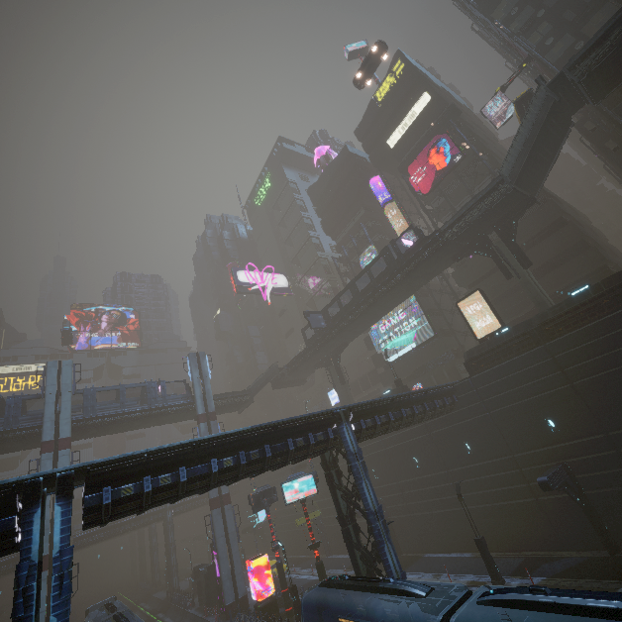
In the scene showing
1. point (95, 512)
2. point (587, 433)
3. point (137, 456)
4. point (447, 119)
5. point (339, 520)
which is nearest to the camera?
point (95, 512)

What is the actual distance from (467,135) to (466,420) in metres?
33.2

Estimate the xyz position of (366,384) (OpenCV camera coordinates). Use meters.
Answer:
(9.83, 12.88, 55.46)

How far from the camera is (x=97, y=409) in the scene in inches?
1330

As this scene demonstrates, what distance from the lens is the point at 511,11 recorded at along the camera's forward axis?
32.5m

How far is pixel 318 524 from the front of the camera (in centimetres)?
3986

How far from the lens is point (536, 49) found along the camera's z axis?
30372mm

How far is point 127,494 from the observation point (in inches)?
477

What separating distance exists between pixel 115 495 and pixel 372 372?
152 feet

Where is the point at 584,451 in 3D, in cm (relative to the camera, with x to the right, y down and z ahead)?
(1716, 877, 1984)

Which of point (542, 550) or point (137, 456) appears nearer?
point (137, 456)

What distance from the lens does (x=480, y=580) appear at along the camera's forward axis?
68.3 ft

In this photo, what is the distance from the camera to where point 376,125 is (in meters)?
48.3

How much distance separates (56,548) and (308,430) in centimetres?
1087

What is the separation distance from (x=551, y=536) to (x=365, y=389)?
115 ft

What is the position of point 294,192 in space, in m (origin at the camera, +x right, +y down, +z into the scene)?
(-3.91, -28.81, 76.89)

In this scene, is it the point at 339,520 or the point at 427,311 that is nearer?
the point at 339,520

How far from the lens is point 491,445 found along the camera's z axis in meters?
24.5

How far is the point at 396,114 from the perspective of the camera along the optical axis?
152ft

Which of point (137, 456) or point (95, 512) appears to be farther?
point (137, 456)

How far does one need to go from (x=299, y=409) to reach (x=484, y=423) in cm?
5642

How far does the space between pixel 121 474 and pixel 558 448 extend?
25305 mm

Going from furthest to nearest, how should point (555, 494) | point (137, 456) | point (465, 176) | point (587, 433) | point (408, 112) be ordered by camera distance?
point (408, 112) > point (465, 176) > point (555, 494) > point (587, 433) > point (137, 456)
